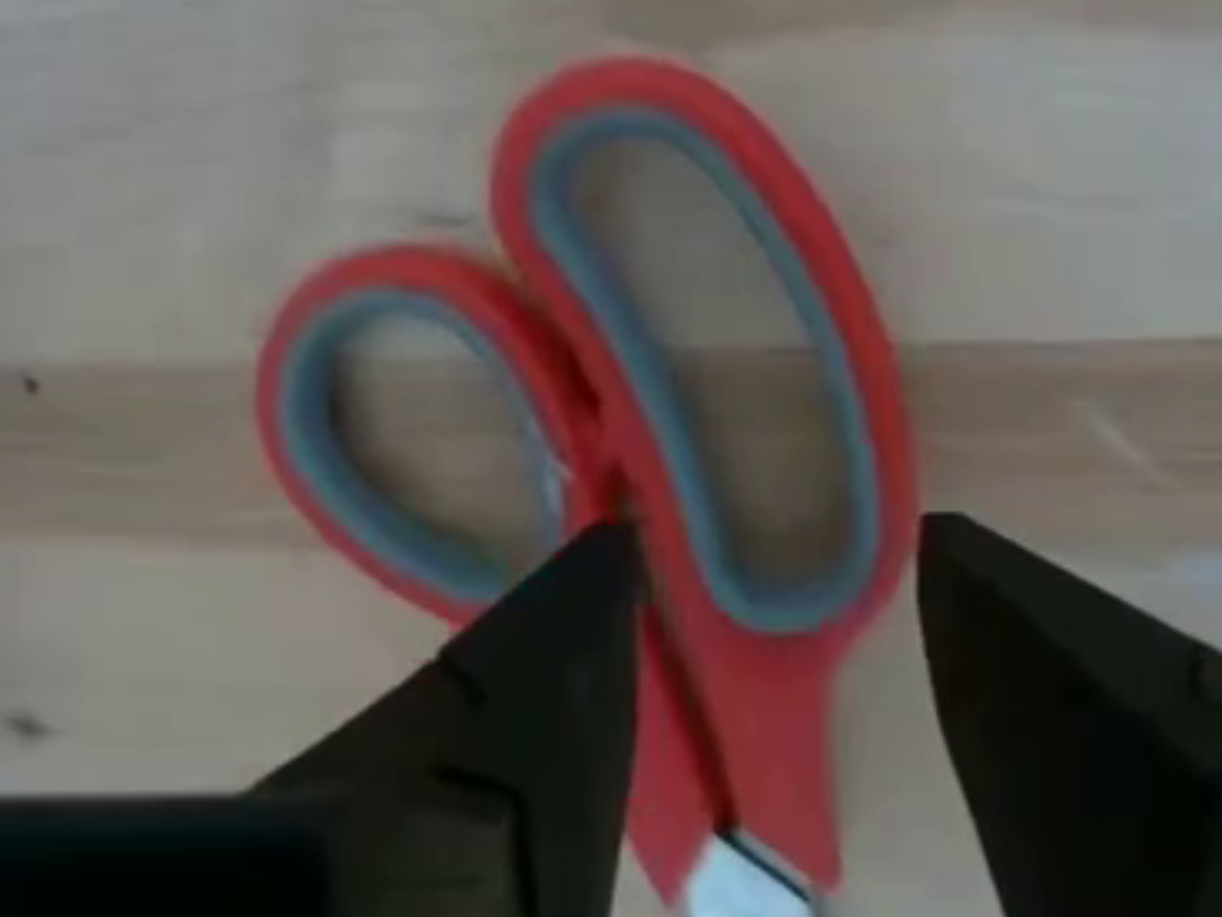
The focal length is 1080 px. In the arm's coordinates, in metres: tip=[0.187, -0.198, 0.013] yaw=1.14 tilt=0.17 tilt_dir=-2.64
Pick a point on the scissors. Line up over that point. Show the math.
Scissors: at (632, 473)
Going straight down, the gripper lands at: (780, 472)
Gap right in the image ≈ -0.017 m
Gap up in the image ≈ 0.002 m
Image right, in the arm's axes = (cos(yaw), sin(yaw)) = (cos(1.14), sin(1.14)) = (0.418, 0.909)
Image up, in the arm's axes = (-sin(yaw), cos(yaw)) = (-0.909, 0.418)
Move = gap right · image right + gap up · image up = -0.017 · (0.418, 0.909) + 0.002 · (-0.909, 0.418) = (-0.009, -0.015) m
New position = tip + move = (0.187, -0.198) + (-0.009, -0.015) = (0.178, -0.213) m
Distance to move = √((-0.009)² + (-0.015)²) = 0.017 m
Lined up already (within 0.02 m)? 0.017 < 0.02, so yes
